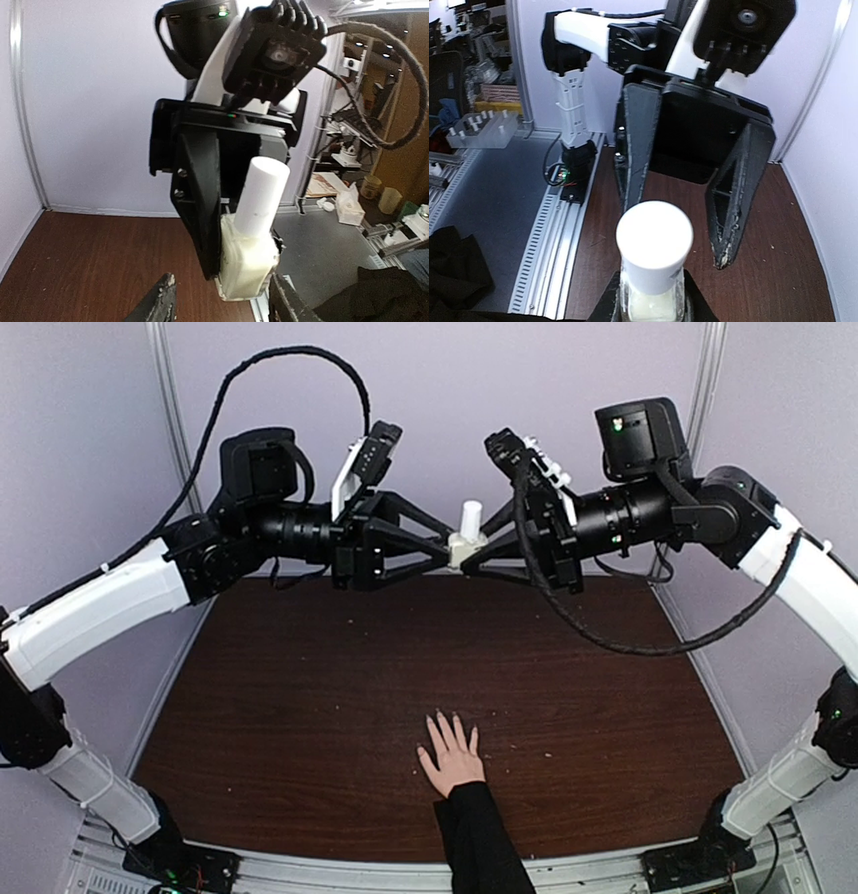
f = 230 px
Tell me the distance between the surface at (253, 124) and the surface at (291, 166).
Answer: 70.1 centimetres
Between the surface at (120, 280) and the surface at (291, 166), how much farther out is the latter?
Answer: 30.0 centimetres
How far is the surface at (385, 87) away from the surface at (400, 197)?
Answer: 144.4 centimetres
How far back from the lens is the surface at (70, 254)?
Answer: 53.0 centimetres
